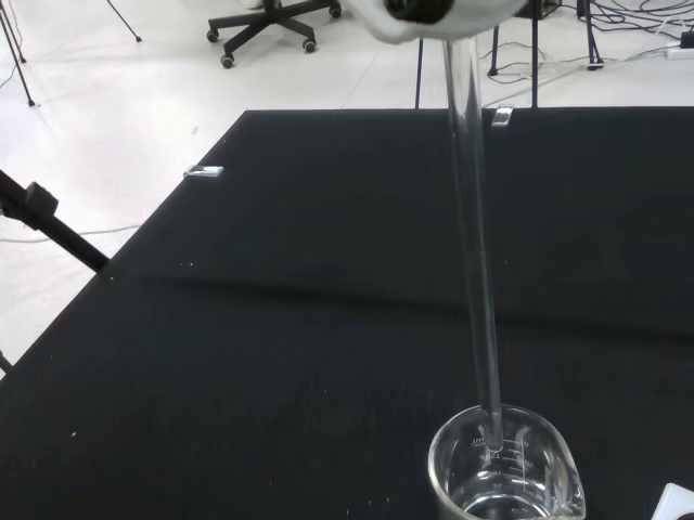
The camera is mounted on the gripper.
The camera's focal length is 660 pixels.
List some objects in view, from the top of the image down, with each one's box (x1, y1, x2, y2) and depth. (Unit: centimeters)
1. black tripod: [0, 0, 35, 106]; 354.5 cm
2. silver metal clip: [491, 105, 514, 128]; 76.3 cm
3. silver metal clip: [183, 166, 223, 178]; 78.4 cm
4. black tripod: [0, 170, 110, 373]; 63.6 cm
5. clear glass beaker: [427, 405, 586, 520]; 36.4 cm

